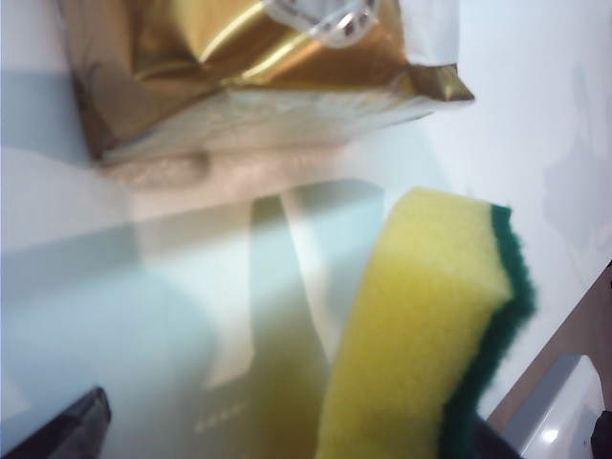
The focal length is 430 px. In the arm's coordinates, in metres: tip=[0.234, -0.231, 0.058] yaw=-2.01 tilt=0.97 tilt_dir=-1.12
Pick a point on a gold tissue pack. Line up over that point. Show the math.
Gold tissue pack: at (182, 76)
Going straight down, the gripper lands at: (194, 383)
Gap right in the image ≈ -0.034 m
Gap up in the image ≈ 0.057 m
Image right, in the arm's axes = (cos(yaw), sin(yaw)) = (cos(-2.01), sin(-2.01)) = (-0.425, -0.905)
Image up, in the arm's axes = (-sin(yaw), cos(yaw)) = (0.905, -0.425)
Move = gap right × image right + gap up × image up = -0.034 × (-0.425, -0.905) + 0.057 × (0.905, -0.425) = (0.066, 0.007) m
New position = tip + move = (0.234, -0.231) + (0.066, 0.007) = (0.300, -0.224) m
Distance to move = √(0.066² + 0.007²) = 0.066 m
Already lined up (within 0.02 m)? 0.066 ≥ 0.02, so no
